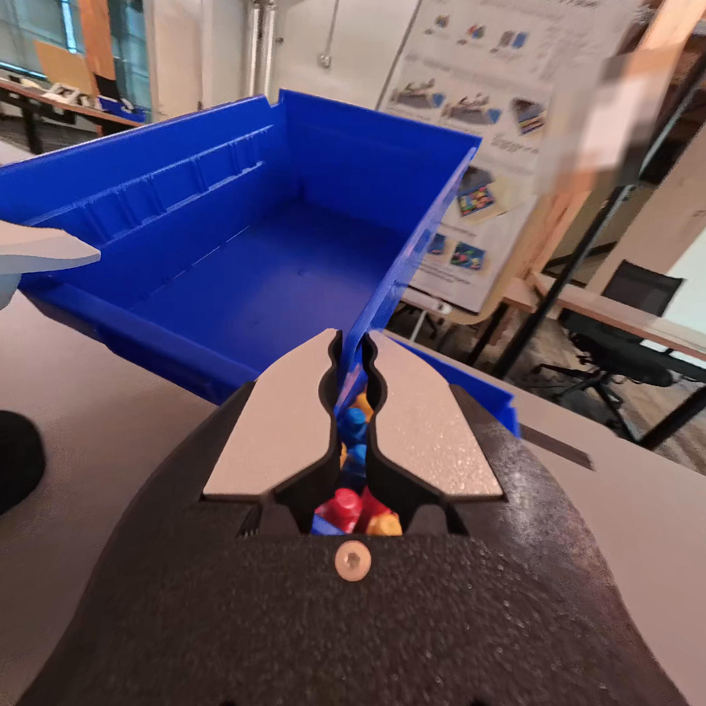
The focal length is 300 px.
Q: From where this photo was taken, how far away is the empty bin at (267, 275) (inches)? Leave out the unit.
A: 10.9
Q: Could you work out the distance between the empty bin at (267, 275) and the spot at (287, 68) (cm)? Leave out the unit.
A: 569.7
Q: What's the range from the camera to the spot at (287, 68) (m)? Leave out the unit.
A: 4.238
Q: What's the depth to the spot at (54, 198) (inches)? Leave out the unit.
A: 6.9
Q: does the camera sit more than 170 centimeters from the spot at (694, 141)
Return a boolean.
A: True
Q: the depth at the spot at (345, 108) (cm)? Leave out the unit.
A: 29.1
